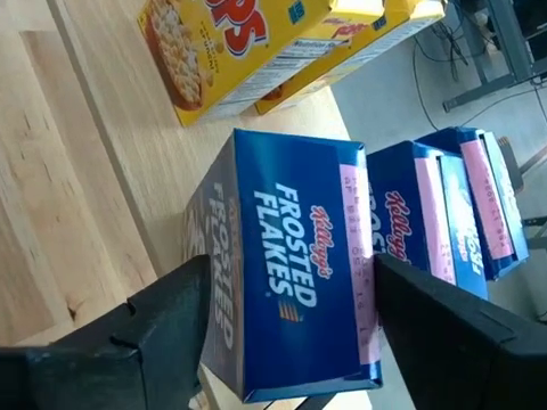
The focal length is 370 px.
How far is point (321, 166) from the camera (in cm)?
9.9
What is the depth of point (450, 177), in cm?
15.0
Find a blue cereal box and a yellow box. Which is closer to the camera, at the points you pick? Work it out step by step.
Blue cereal box: at (471, 142), depth ≈ 16.9 cm
Yellow box: at (285, 97), depth ≈ 24.1 cm
Compare the depths: 16.9 < 24.1
Closer: blue cereal box
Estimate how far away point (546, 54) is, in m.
2.458
